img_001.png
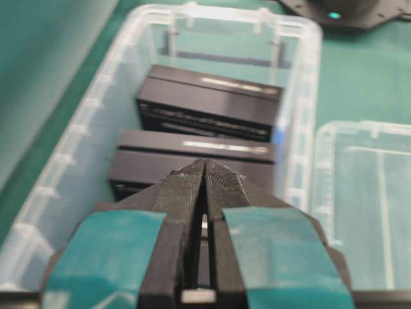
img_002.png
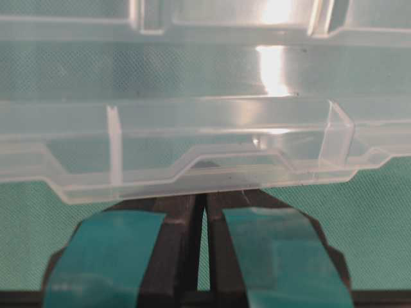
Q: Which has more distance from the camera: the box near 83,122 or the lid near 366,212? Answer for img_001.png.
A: the lid
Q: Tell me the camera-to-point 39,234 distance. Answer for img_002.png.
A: about 22 cm
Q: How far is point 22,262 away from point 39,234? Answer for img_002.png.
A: about 2 cm
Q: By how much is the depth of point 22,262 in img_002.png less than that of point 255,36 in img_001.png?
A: 18 cm
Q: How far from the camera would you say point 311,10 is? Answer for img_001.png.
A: about 63 cm
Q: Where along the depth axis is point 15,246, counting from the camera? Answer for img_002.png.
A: about 22 cm
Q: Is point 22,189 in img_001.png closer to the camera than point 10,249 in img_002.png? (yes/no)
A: no
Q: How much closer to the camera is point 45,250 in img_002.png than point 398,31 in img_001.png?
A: 42 cm
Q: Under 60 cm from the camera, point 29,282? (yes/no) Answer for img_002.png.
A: yes
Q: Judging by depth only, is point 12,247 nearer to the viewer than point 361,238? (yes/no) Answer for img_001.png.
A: yes
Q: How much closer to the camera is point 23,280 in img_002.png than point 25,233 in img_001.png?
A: 4 cm
